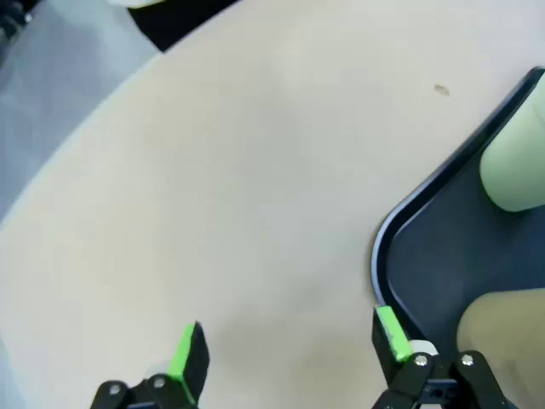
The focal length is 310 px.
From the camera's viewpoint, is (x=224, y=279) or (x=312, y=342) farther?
(x=224, y=279)

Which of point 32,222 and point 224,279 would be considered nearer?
point 224,279

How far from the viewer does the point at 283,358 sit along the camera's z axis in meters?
0.230

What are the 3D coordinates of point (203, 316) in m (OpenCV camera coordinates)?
(-0.057, 0.090, 0.248)

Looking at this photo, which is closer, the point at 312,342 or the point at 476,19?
the point at 312,342

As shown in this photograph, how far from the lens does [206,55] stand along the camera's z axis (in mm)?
301

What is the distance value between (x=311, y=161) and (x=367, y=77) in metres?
0.101

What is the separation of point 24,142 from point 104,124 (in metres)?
1.925

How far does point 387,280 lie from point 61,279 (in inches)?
12.94

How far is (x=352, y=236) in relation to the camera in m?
0.239

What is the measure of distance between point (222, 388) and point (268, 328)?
70 mm

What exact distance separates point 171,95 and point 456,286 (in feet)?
1.055

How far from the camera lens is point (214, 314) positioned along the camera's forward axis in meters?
0.247

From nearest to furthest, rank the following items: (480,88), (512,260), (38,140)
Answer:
(512,260), (480,88), (38,140)

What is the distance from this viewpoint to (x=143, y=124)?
29.8cm

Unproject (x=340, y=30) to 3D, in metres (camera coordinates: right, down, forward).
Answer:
(0.071, -0.185, 0.278)

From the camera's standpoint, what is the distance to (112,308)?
0.265 metres

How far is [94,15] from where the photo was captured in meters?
1.643

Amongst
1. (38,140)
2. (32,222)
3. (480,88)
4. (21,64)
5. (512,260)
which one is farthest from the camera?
(21,64)

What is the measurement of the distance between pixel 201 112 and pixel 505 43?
1.152 ft

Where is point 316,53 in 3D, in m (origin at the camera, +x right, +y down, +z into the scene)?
(0.045, -0.154, 0.277)

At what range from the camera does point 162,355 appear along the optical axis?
24.8cm

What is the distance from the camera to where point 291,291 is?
9.44 inches
